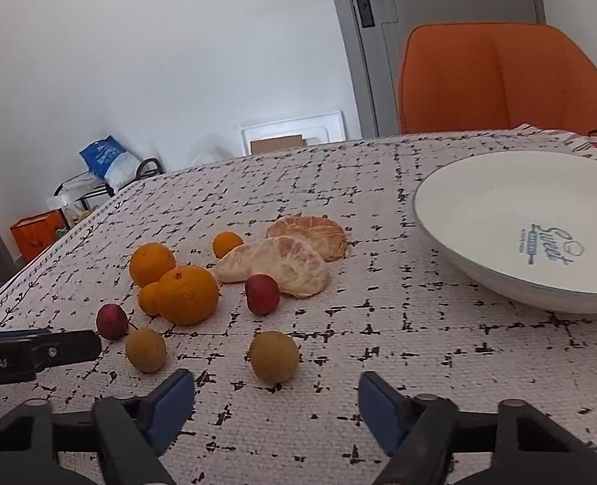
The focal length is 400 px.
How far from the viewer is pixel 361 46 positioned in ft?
5.001

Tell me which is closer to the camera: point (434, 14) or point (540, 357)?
point (540, 357)

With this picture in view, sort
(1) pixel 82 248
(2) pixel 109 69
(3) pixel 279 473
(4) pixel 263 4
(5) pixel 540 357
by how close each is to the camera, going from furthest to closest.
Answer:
(2) pixel 109 69, (4) pixel 263 4, (1) pixel 82 248, (5) pixel 540 357, (3) pixel 279 473

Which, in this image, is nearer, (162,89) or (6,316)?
(6,316)

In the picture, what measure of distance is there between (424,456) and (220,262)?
0.823ft

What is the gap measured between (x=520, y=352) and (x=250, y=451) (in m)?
0.142

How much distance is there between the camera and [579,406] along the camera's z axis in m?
0.141

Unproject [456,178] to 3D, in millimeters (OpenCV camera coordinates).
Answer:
(125, -52, 302)

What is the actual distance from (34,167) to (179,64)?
1.181m

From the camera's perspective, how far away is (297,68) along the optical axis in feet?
5.344

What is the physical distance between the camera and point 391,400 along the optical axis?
96 millimetres

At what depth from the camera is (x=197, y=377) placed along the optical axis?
212 mm

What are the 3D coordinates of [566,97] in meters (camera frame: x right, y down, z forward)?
(0.540, -0.304, 0.648)

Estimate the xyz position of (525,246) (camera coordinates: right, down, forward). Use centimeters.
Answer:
(15.7, 0.0, 24.9)

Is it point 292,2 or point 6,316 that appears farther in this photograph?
point 292,2

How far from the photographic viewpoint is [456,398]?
167 mm

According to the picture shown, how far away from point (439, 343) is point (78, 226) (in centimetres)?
49.3

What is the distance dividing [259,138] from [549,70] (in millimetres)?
1336

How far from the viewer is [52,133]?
6.432 ft

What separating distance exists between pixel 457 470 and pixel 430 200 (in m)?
0.193

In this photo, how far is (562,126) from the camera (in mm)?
671

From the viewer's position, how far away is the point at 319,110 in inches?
67.23

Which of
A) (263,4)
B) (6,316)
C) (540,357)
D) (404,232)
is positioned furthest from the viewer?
(263,4)
